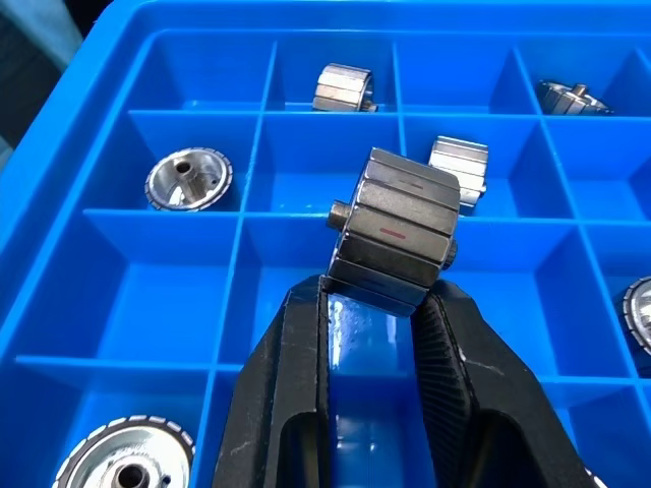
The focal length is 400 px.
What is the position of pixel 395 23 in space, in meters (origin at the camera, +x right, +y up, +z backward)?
(0.032, 0.092, -0.163)

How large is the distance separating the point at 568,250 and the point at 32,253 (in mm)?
166

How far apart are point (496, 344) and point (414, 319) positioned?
0.082ft

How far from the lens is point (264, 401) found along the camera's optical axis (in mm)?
62

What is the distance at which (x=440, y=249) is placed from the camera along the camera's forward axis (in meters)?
0.082

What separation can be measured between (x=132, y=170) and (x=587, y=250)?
165 millimetres

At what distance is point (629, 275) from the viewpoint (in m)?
0.147

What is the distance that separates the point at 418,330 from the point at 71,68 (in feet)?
0.504

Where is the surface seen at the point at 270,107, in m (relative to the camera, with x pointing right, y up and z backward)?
(-0.020, 0.058, -0.166)

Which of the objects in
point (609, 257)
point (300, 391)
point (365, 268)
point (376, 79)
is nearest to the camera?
point (300, 391)

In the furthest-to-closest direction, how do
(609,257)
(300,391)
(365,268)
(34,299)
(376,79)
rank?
1. (376,79)
2. (609,257)
3. (34,299)
4. (365,268)
5. (300,391)

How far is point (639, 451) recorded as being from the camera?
3.85 inches

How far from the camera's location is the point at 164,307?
0.145 metres

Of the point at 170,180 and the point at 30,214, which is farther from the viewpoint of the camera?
the point at 170,180

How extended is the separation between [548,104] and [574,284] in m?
0.089

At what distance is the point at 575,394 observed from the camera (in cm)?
11.1

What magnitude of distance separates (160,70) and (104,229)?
0.270 feet

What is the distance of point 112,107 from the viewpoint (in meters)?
0.150

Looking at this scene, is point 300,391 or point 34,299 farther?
point 34,299

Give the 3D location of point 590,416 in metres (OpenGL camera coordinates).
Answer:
(0.080, -0.050, -0.114)

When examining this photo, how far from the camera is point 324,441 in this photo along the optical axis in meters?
0.061

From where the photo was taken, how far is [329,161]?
0.557ft

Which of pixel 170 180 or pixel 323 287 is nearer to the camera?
pixel 323 287
